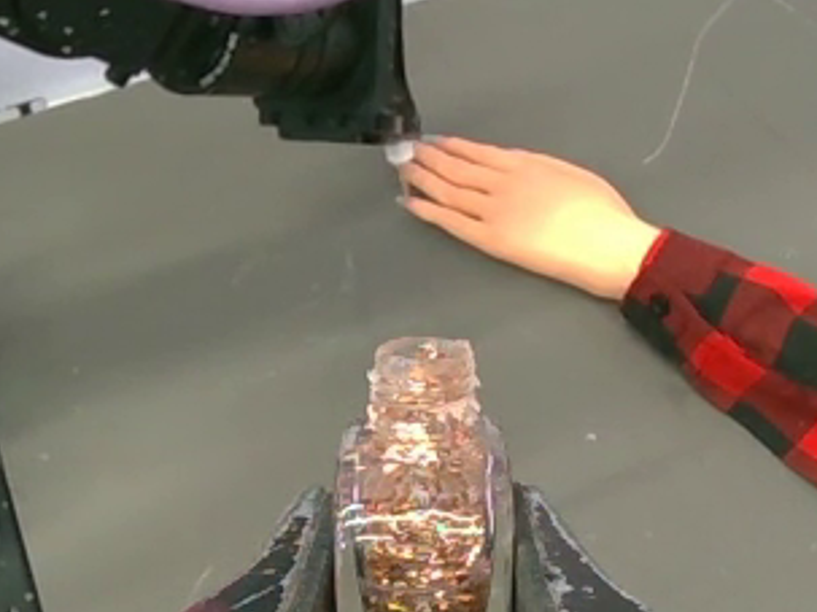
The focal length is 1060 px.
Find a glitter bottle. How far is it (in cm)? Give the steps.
Pixel: (424, 486)
Endpoints: (338, 545), (510, 545)
Span in the image = 510 - 338 = 172 px
Physical span ≈ 2.0 cm
Distance from the camera = focal length × physical span / span in the image = 1060 × 2.0 / 172 = 12.3 cm
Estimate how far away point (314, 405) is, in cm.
57.2
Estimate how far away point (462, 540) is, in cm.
11.8
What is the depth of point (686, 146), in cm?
70.0
